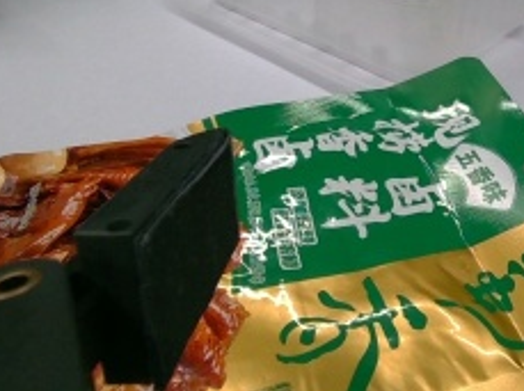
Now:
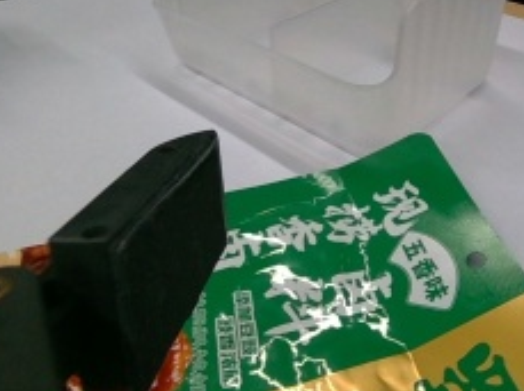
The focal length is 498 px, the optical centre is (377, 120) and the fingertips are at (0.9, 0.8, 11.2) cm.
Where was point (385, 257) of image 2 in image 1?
[438, 166]
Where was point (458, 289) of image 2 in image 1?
[518, 192]
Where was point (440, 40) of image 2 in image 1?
out of view
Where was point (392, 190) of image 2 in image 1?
[441, 108]
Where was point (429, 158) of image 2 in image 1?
[479, 80]
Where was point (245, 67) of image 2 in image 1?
out of view
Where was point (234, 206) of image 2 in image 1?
[281, 117]
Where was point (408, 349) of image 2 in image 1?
[469, 244]
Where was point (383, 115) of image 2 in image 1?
[430, 37]
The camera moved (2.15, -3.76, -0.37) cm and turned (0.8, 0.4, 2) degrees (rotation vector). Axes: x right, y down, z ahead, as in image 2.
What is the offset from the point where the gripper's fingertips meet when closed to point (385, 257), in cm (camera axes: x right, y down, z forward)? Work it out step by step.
Match in image 1: (438, 166)
Lens distortion: small
Without the rotation = (438, 166) rotated by (-0.8, -0.4, -2) degrees = (436, 171)
Shift in y = 171 - 257 = -86 px
Pixels from centre = 171 - 120 = 51 px
Depth = (focal length * move down - pixels from centre * move ahead) / shift = (498 * (-3.76) - 51 * (-0.37)) / (-86) = (-1872.48 - (-18.87)) / (-86) = -1853.61 / (-86) = 21.6 cm
Right of the camera = (x - centre x) * depth / focal length = (385 - 377) * 21.6 / 498 = 0.3 cm
Down from the camera = (y - centre y) * depth / focal length = (257 - 120) * 21.6 / 498 = 5.9 cm
Offset = (right, down, depth) - fingertips = (0.3, 5.9, 21.6) - (0.9, 0.8, 11.2) = (-0.6, 5.1, 10.4) cm
Would the fingertips close on that exact spot? no
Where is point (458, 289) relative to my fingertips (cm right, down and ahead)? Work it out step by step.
Match in image 1: (518, 192)
Lens distortion: small
Without the rotation = (518, 192) rotated by (-0.8, -0.4, -2) degrees = (517, 194)
Shift in y = 194 - 289 = -95 px
Pixels from centre = 194 - 120 = 74 px
Depth = (focal length * move down - pixels from centre * move ahead) / shift = (498 * (-3.76) - 74 * (-0.37)) / (-95) = (-1872.48 - (-27.38)) / (-95) = -1845.1 / (-95) = 19.4 cm
Right of the camera = (x - centre x) * depth / focal length = (458 - 377) * 19.4 / 498 = 3.2 cm
Down from the camera = (y - centre y) * depth / focal length = (289 - 120) * 19.4 / 498 = 6.6 cm
Offset = (right, down, depth) - fingertips = (3.2, 6.6, 19.4) - (0.9, 0.8, 11.2) = (2.3, 5.8, 8.2) cm
Would the fingertips close on that exact spot? no
